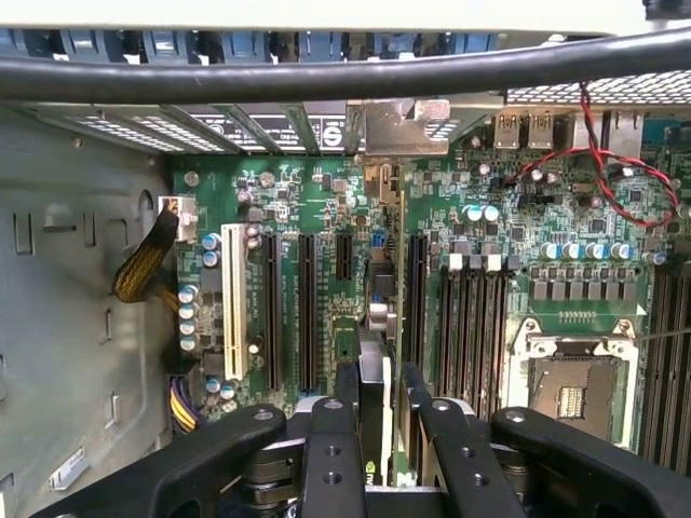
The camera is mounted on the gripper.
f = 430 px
Query: Tell me how far into the scene point [534, 196] sits, measured from the camera. Write numbers in words.
Result: twenty-three centimetres
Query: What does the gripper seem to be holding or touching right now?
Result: An upright expansion card
Query: Distance between the gpu at [373, 351] and the motherboard at [519, 216] please
Write numbers in words.
Result: fourteen centimetres
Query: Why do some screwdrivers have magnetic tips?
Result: A magnetic tip holds steel screws in place so they are less likely to drop.
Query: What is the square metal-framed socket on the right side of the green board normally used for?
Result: It holds a processor and connects it to the rest of the board.
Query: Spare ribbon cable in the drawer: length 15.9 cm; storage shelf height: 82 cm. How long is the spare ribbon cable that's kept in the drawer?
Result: 15.9 cm
Query: I want to know how far the motherboard at [519, 216] is from the camera. Write numbers in words.
Result: twenty-four centimetres
Query: The gpu at [373, 351] or point [229, 399], which one's closer?
Result: the gpu at [373, 351]
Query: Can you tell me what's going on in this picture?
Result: A black gripper reaches into an open computer case, with an upright card between its fingers above a green circuit board full of slots and connectors.
